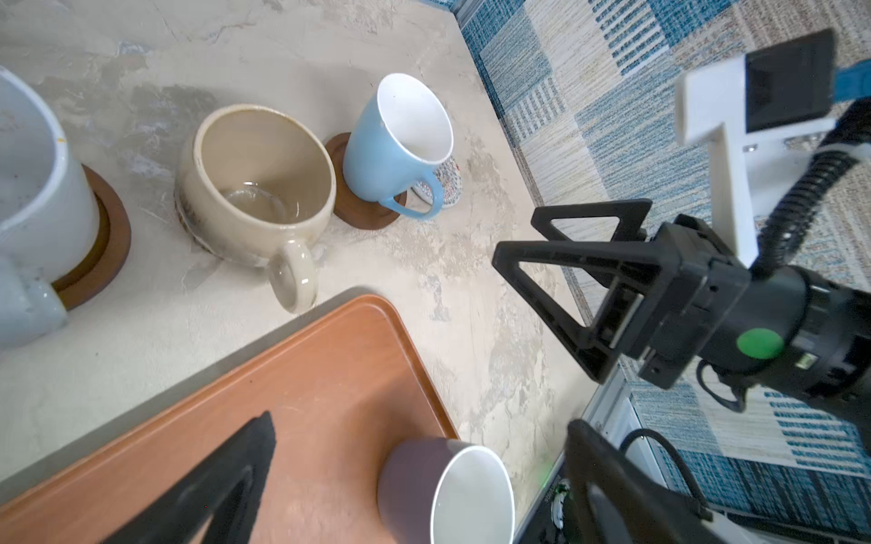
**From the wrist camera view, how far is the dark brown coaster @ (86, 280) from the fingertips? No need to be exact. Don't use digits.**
twenty-four centimetres

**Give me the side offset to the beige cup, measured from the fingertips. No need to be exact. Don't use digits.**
left by fourteen centimetres

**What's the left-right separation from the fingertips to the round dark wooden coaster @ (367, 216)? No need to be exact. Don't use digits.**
left by five centimetres

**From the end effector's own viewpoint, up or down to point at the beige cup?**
up

